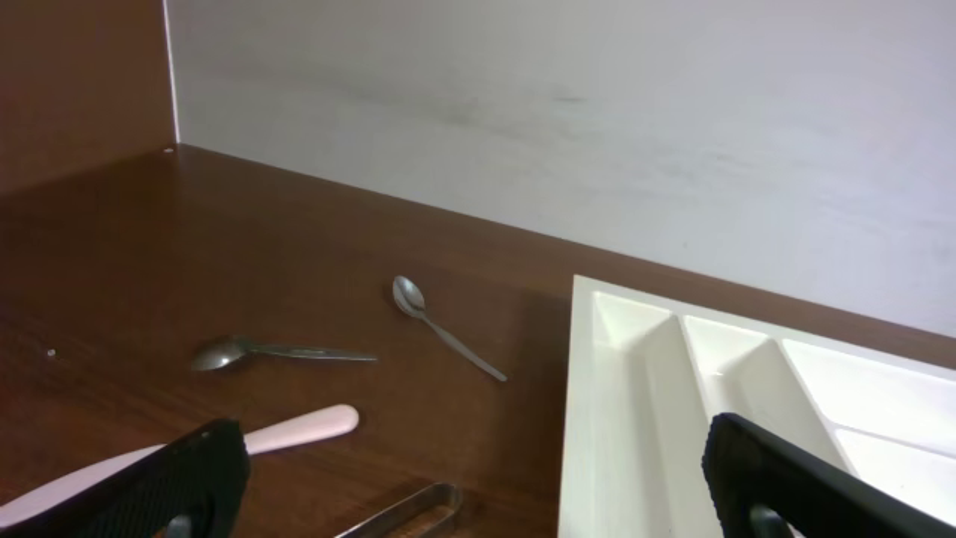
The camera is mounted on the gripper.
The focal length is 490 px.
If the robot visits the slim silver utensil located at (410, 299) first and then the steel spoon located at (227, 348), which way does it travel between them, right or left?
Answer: left
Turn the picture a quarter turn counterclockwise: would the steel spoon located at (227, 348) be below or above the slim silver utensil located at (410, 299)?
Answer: below
